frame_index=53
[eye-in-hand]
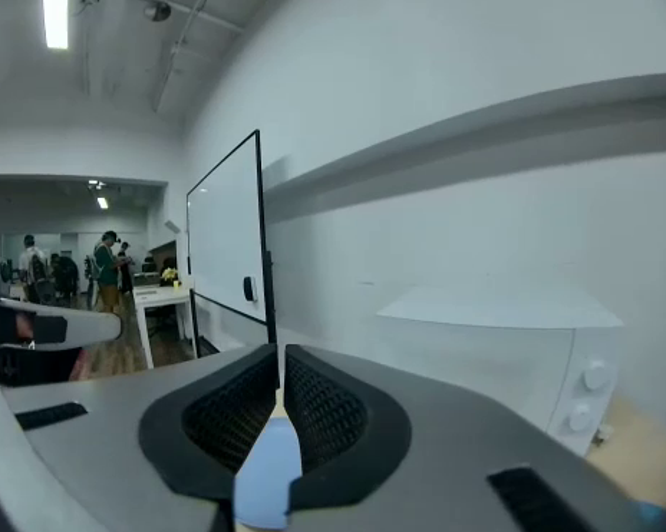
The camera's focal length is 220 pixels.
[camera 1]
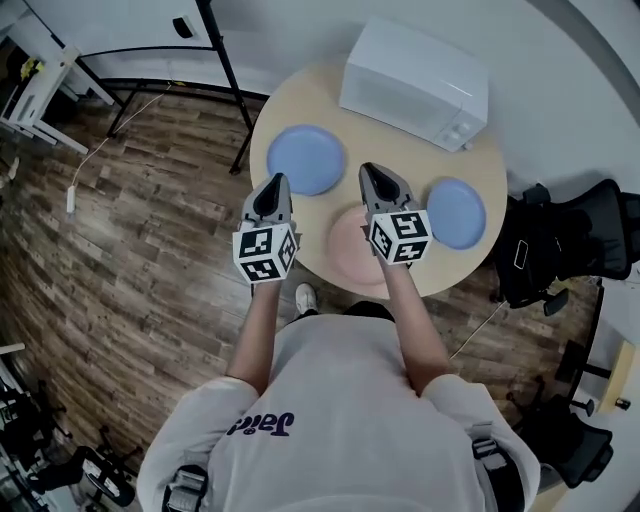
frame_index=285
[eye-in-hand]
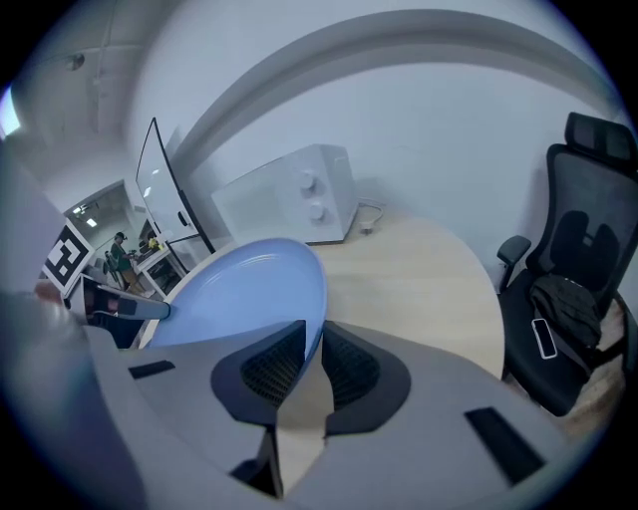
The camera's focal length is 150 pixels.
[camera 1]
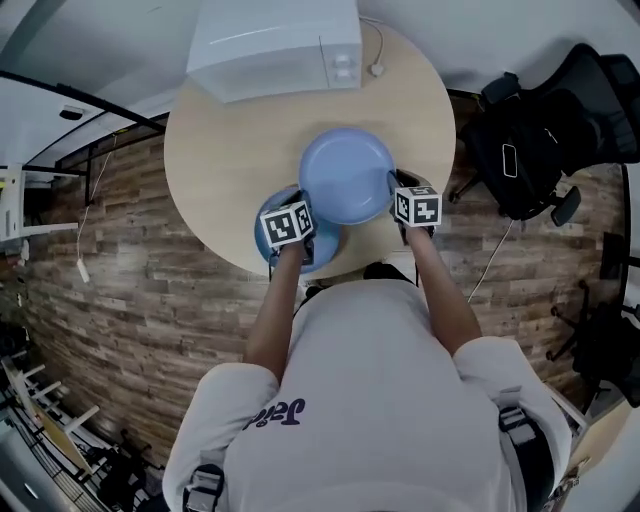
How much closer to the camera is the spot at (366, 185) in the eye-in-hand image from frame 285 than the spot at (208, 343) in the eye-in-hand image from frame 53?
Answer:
153.5 cm.
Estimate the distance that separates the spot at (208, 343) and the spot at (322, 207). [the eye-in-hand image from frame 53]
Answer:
214.5 cm.
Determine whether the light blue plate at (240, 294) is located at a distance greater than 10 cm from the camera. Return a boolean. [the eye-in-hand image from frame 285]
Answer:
True
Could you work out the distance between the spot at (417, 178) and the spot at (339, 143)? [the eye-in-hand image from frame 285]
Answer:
37.3 cm.
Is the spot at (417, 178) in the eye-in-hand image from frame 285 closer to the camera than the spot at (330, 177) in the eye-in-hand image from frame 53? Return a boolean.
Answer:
True
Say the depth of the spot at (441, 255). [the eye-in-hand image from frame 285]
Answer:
25.1 cm.
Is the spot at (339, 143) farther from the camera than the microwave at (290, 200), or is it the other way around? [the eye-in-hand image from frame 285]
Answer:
The spot at (339, 143).
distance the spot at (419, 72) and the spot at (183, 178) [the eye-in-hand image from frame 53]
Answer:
273.8 cm.
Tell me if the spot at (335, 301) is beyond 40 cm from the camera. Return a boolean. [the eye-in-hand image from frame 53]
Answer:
True
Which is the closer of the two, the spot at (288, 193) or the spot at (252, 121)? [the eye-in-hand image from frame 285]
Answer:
The spot at (288, 193).
